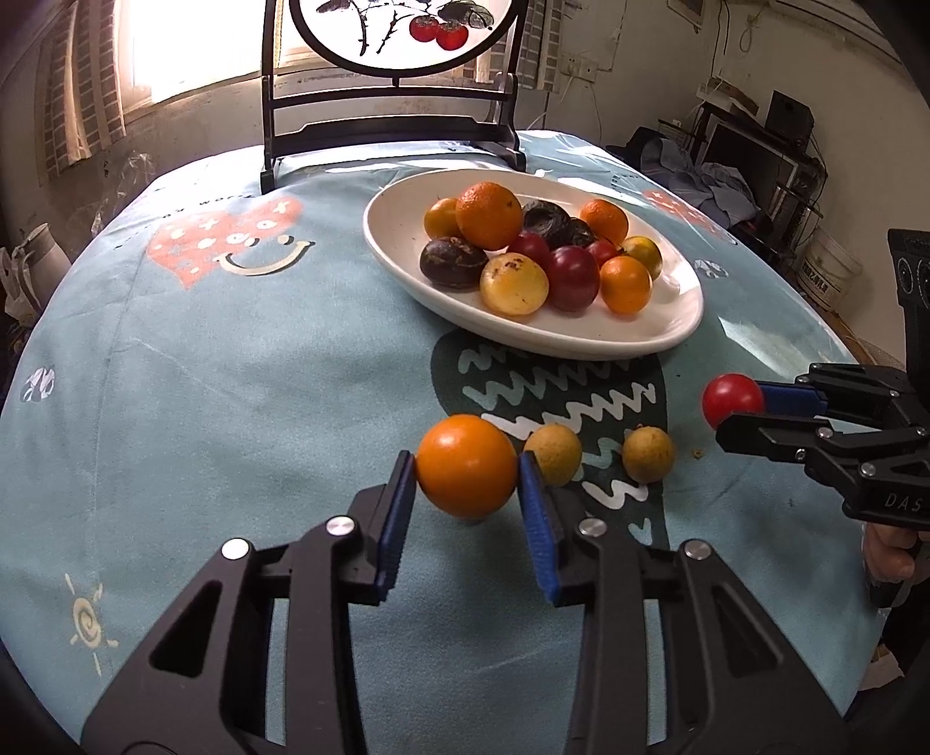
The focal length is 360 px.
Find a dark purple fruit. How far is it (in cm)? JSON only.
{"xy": [453, 263], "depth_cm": 20.0}
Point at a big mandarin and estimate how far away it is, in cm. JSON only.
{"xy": [605, 218], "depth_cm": 26.9}
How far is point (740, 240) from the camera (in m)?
0.788
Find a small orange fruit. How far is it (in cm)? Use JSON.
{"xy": [466, 462], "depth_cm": 10.8}
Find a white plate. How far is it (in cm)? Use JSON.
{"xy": [401, 221], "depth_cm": 26.0}
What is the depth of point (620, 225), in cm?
26.9
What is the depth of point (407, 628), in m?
0.100
